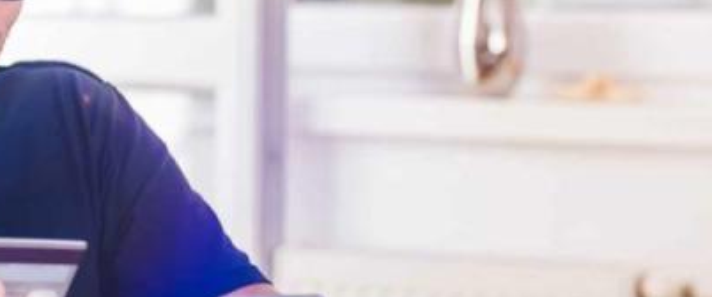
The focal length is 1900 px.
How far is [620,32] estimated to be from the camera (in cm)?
276

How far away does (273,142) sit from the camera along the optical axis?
2.77 m

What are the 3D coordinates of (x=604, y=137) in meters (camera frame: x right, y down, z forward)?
(0.35, -0.02, 2.68)

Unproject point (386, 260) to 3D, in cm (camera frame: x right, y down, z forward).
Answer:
(4, 16, 272)

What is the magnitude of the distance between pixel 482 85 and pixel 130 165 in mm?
1071

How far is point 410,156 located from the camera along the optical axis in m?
2.82

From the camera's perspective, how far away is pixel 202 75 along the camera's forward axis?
8.90ft

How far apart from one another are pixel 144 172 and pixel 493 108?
108 centimetres

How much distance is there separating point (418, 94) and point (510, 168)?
194 mm

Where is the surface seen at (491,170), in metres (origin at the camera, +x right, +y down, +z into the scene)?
(0.20, 0.03, 2.77)

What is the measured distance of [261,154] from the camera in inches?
106

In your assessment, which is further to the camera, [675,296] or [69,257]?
[675,296]

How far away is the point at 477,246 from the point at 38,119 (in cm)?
123

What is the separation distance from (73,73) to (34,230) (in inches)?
6.8

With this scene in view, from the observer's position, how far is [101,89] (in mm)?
1734

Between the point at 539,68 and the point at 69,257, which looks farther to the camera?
the point at 539,68

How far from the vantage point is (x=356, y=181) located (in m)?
2.86

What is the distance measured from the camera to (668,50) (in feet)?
9.02

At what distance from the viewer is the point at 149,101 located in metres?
2.81

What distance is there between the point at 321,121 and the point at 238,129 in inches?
8.3
